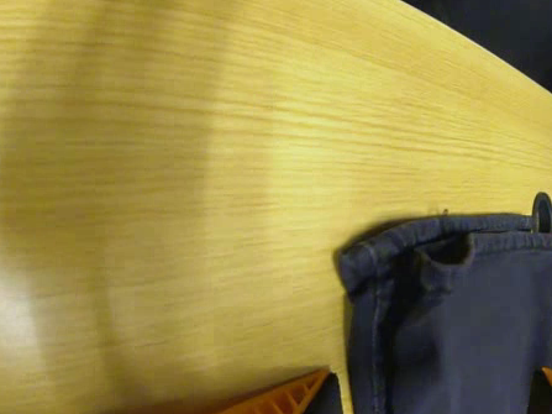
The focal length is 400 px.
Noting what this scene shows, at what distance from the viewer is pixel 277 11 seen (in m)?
0.126

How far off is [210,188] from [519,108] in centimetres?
24.8

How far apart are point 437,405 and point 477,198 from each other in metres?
0.129

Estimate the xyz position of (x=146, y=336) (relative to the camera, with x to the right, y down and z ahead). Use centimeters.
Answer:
(-3.8, 3.6, 9.7)

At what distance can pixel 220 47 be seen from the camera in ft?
0.375

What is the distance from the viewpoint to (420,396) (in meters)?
0.136

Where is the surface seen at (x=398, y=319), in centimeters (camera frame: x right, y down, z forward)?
(4.4, 4.9, 13.9)

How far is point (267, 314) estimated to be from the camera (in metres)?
0.119

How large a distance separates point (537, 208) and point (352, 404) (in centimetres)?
23.1

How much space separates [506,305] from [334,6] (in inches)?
7.52

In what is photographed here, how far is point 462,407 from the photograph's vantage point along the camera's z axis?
0.507ft

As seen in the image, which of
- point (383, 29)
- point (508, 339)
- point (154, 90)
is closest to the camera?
point (154, 90)

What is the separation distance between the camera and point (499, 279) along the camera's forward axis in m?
0.178

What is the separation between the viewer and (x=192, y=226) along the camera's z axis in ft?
0.357

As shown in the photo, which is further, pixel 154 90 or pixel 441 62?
pixel 441 62

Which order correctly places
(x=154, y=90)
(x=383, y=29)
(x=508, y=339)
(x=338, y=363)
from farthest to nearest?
(x=508, y=339) → (x=383, y=29) → (x=338, y=363) → (x=154, y=90)

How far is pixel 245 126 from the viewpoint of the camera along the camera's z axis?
120mm

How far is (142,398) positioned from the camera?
0.305 feet

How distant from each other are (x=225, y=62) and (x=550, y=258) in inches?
9.41

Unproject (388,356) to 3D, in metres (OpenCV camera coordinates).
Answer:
(0.039, 0.065, 0.137)

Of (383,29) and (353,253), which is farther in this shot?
(383,29)

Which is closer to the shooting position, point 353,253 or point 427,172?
point 353,253

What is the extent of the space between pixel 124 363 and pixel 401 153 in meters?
0.137
